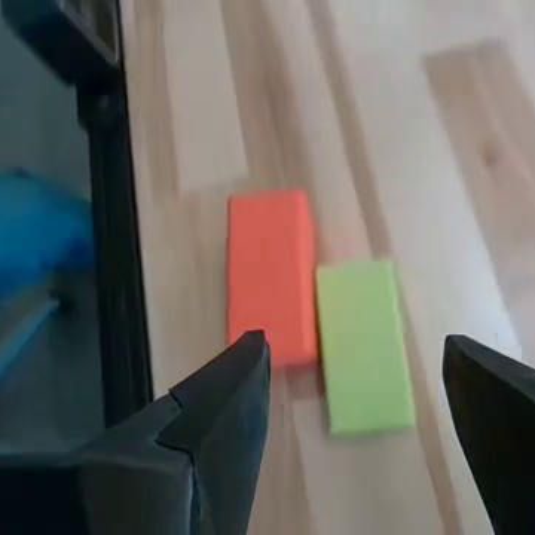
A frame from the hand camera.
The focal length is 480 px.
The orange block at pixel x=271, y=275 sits seven centimetres from the gripper's fingertips.
